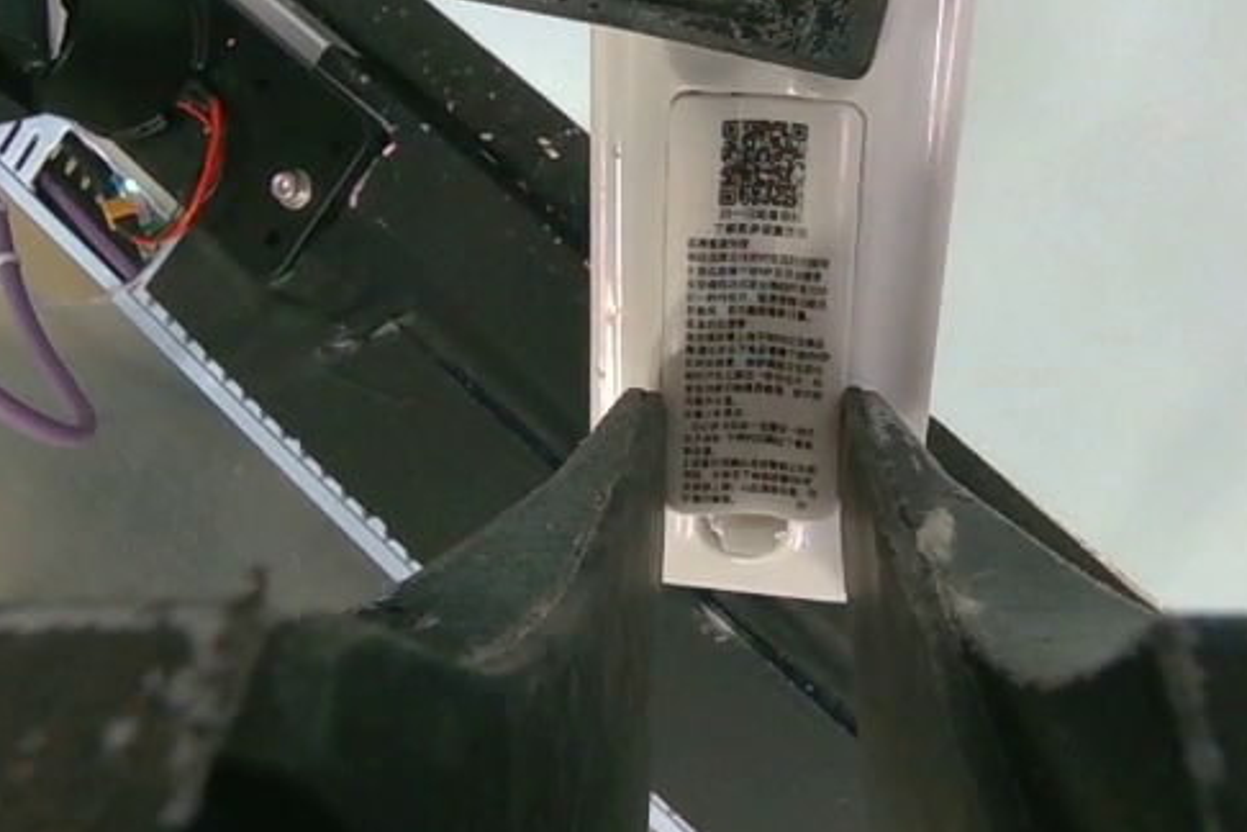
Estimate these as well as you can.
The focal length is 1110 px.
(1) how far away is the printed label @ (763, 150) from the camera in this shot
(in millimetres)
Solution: 140 millimetres, roughly.
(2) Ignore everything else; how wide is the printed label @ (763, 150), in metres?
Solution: It measures about 0.023 metres.
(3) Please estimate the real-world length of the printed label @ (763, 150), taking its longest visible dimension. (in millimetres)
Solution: About 56 millimetres, I think.
